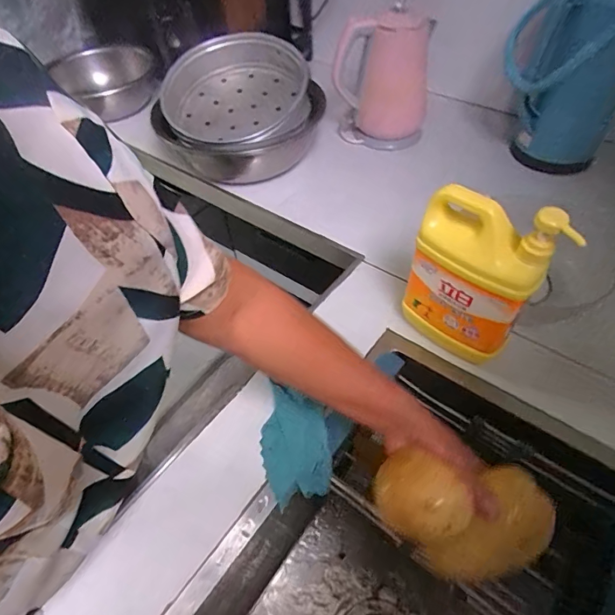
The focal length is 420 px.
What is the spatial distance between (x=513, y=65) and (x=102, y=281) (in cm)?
84.3

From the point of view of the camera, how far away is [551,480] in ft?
1.69

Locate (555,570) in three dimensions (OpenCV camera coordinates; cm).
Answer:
(29.9, 31.7, 49.6)

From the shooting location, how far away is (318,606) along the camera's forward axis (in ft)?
1.87

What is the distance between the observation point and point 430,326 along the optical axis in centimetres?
58.1

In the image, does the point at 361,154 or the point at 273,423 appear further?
the point at 361,154

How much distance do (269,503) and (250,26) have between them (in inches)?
36.19

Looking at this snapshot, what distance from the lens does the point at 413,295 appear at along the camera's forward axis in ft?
1.88

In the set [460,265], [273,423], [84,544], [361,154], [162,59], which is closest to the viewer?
[84,544]

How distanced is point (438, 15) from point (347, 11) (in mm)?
219

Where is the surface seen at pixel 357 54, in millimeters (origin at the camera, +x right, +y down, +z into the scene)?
(97, -483, 816)

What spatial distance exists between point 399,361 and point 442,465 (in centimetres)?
23.6

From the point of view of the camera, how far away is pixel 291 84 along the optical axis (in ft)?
2.81

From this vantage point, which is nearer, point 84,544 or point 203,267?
point 203,267

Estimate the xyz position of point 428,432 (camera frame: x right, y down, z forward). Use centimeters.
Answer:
(11.9, 12.3, 40.7)

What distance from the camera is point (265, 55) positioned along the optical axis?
86.3 centimetres

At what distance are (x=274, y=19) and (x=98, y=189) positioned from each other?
3.937 feet

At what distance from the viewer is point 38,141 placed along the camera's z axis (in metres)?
0.19

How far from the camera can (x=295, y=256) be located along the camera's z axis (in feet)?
2.75

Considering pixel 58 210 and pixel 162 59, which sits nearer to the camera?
pixel 58 210

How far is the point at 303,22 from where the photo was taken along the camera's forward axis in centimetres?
111.4

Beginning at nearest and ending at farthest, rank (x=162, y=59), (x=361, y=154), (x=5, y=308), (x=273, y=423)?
(x=5, y=308)
(x=273, y=423)
(x=361, y=154)
(x=162, y=59)

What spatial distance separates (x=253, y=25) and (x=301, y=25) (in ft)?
0.96
